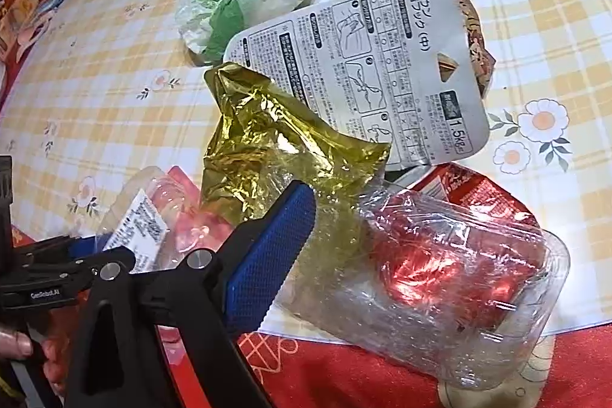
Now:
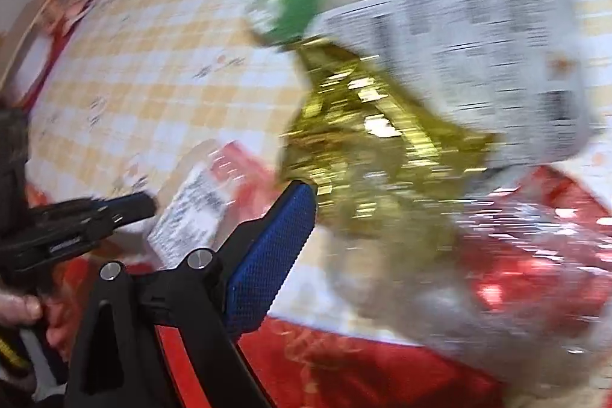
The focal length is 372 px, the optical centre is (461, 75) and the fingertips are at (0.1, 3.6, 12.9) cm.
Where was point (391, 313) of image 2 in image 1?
[316, 312]
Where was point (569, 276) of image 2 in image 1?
[483, 270]
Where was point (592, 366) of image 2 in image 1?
[514, 356]
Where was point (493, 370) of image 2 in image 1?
[417, 363]
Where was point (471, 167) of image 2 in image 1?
[370, 175]
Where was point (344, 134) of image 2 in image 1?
[257, 153]
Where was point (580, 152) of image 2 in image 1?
[486, 150]
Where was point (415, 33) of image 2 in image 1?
[318, 46]
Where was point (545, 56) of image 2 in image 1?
[433, 60]
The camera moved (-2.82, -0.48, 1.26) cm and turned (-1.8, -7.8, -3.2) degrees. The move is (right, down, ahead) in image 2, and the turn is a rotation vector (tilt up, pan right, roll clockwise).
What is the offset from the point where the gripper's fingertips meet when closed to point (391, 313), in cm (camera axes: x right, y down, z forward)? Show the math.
Same point in image 1: (316, 312)
Lens distortion: too large to triangulate
Depth ≈ 17.2 cm
Right of the camera ≈ -3.8 cm
Down from the camera ≈ 13.1 cm
From the fingertips = (right, down, depth) - fingertips = (-3.8, 13.1, 17.2) - (0.1, 3.6, 12.9) = (-3.9, 9.5, 4.3) cm
Is that point where the fingertips would close? no
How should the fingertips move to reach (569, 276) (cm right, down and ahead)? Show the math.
Same point in image 1: (483, 270)
Lens distortion: too large to triangulate
Depth ≈ 15.5 cm
Right of the camera ≈ 5.2 cm
Down from the camera ≈ 9.7 cm
From the fingertips = (right, down, depth) - fingertips = (5.2, 9.7, 15.5) - (0.1, 3.6, 12.9) = (5.1, 6.1, 2.6) cm
Is that point where the fingertips would close? no
